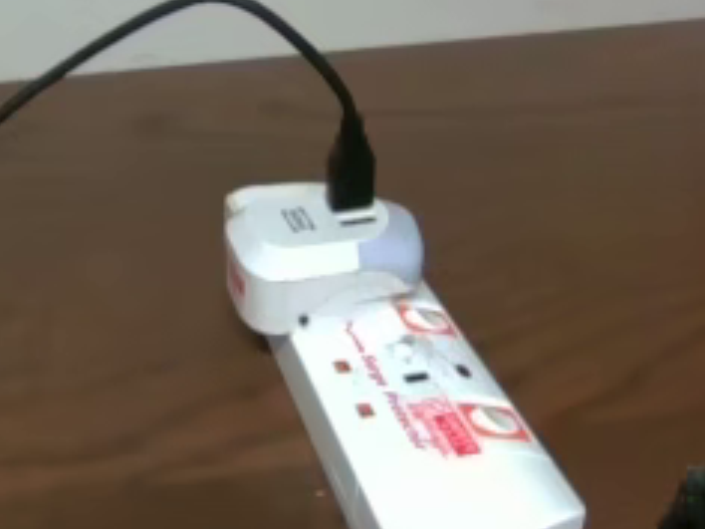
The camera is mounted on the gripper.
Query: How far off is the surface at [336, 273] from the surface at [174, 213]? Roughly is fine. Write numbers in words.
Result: One hundred forty-five millimetres
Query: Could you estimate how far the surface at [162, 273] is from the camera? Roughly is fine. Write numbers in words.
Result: Four hundred twenty-two millimetres
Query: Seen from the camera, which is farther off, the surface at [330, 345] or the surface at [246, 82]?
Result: The surface at [246, 82]
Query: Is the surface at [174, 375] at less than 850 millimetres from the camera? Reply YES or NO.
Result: YES
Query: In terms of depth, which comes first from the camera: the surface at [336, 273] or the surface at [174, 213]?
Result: The surface at [336, 273]
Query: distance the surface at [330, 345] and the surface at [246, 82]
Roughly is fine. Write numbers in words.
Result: Two hundred ninety-four millimetres
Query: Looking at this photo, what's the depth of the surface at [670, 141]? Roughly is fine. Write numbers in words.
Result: Five hundred sixty-four millimetres
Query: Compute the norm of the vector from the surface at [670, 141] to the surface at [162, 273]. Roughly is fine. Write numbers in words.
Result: Two hundred ninety-seven millimetres
